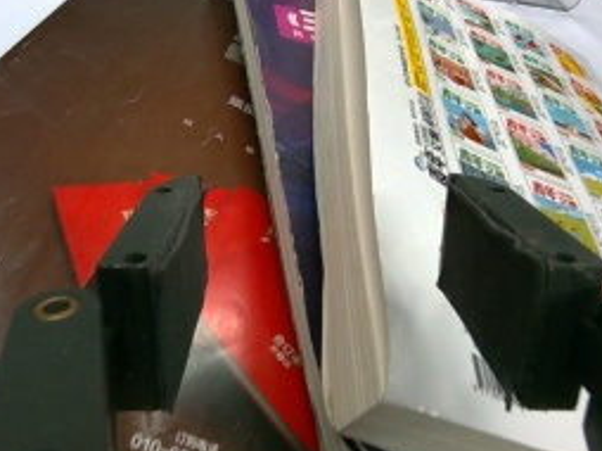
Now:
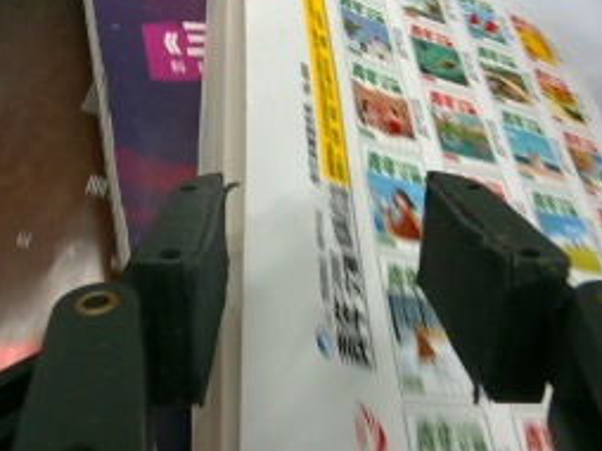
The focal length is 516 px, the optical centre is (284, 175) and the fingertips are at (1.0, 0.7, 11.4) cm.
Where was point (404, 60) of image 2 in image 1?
[466, 49]
